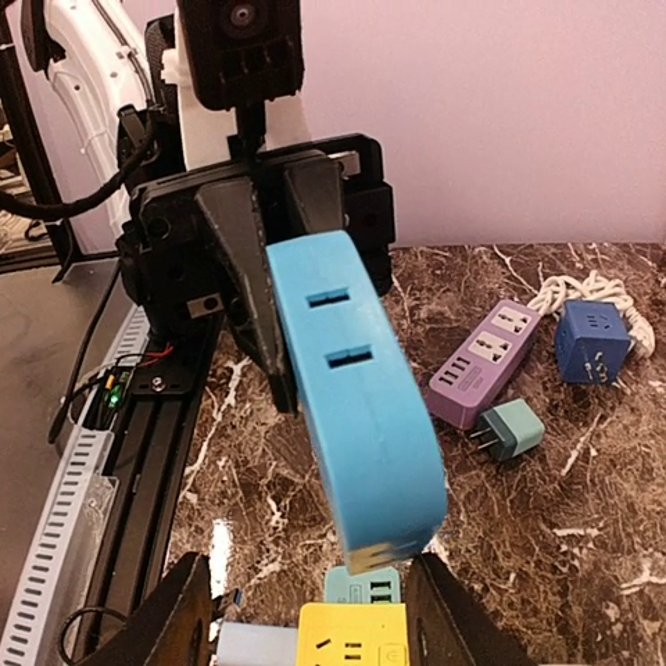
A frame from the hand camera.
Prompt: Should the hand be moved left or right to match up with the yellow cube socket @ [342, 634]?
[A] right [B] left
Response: A

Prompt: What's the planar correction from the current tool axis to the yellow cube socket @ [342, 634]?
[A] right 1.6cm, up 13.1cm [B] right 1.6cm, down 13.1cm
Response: B

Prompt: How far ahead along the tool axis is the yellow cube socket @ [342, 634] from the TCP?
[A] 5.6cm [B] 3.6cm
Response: A

